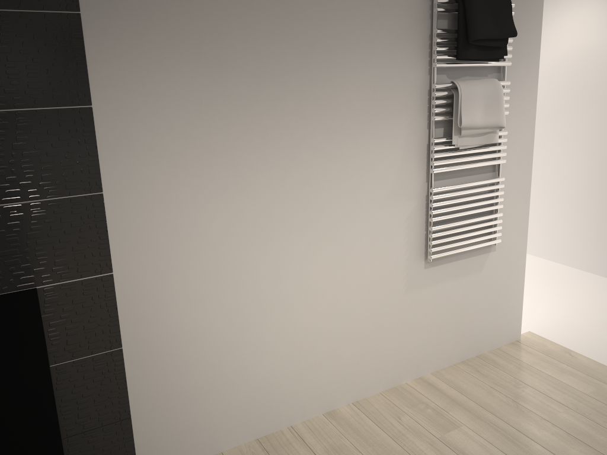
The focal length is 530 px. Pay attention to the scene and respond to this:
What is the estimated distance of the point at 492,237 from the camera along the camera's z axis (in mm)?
2640

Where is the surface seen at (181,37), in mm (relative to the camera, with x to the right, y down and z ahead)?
(-410, -580, 1758)

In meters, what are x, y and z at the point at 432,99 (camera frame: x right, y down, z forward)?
(0.57, -0.49, 2.31)

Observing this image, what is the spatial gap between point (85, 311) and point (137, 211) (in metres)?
0.38

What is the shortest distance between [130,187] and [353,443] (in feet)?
4.48

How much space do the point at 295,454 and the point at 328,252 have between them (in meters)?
0.83

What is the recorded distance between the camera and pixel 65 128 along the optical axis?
1.64 meters

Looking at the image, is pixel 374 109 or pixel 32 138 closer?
pixel 32 138

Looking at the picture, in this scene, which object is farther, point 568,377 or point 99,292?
point 568,377

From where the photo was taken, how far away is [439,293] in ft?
8.51

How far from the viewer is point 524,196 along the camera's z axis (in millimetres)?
2769

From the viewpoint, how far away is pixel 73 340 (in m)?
1.77

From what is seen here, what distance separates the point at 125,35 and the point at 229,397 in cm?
141

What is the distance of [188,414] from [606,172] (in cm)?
329

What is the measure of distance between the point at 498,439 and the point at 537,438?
0.53 ft

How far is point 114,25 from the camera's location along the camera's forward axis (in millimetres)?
1652

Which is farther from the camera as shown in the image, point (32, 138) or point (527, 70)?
point (527, 70)

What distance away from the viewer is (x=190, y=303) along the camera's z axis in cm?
195

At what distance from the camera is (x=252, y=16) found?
1.86 metres

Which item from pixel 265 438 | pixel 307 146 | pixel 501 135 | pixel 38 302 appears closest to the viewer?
pixel 38 302

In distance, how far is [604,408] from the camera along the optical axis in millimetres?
2341

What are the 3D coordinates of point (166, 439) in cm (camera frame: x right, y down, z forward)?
(-52, 88, 201)

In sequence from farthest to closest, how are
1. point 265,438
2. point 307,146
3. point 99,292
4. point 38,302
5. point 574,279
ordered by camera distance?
1. point 574,279
2. point 265,438
3. point 307,146
4. point 99,292
5. point 38,302
